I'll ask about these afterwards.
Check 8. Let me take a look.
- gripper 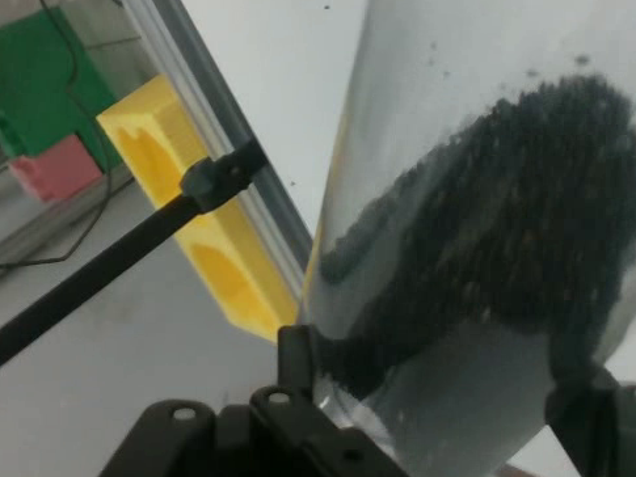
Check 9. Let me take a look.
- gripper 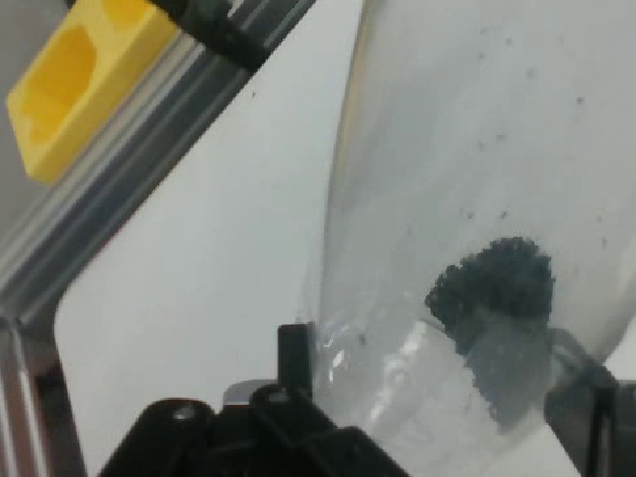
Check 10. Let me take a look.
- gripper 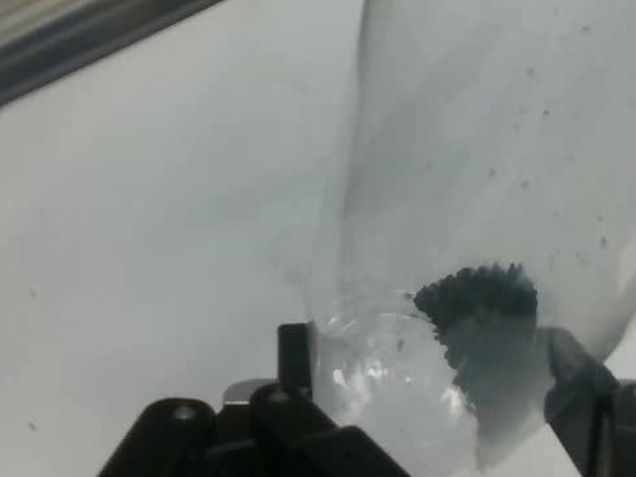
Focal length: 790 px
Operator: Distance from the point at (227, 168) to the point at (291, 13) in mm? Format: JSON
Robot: {"result_mm": 123}
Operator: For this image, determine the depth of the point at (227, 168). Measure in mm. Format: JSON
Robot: {"result_mm": 462}
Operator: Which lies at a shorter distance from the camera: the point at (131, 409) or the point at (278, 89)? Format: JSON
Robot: {"result": "point at (131, 409)"}
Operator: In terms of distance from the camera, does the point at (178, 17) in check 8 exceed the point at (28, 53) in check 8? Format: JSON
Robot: {"result": false}
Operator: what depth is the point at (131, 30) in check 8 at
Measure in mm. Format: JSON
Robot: {"result_mm": 2037}
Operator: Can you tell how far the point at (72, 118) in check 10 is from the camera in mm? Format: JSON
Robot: {"result_mm": 545}
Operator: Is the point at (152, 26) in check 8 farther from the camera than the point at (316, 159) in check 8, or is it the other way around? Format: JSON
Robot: {"result": "point at (152, 26) in check 8"}
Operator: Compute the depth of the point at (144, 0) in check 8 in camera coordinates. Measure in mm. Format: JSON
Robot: {"result_mm": 669}
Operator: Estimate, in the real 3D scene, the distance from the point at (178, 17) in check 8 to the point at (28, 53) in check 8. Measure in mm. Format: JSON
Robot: {"result_mm": 1728}
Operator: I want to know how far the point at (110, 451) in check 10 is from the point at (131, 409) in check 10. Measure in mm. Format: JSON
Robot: {"result_mm": 22}
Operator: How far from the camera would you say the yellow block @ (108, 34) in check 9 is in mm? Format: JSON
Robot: {"result_mm": 787}
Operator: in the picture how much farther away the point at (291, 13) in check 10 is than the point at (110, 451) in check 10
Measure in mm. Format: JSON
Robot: {"result_mm": 126}
